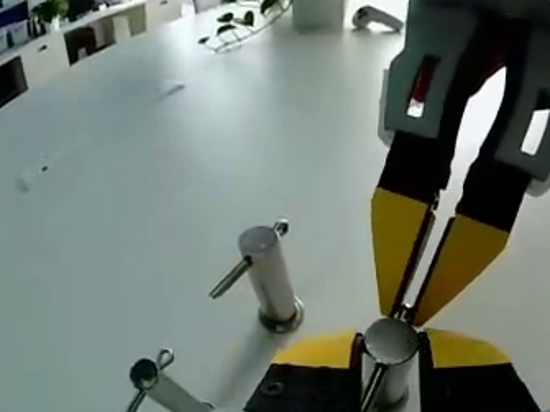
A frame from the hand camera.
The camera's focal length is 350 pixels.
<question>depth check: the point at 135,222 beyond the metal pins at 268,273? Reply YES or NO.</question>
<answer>YES</answer>
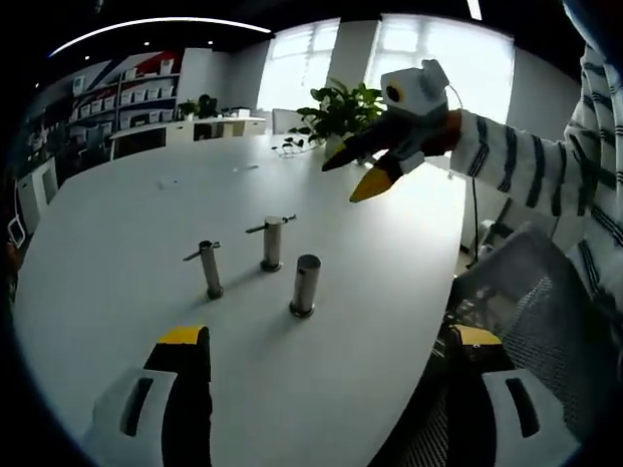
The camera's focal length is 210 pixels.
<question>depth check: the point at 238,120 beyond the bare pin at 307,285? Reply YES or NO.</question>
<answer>YES</answer>
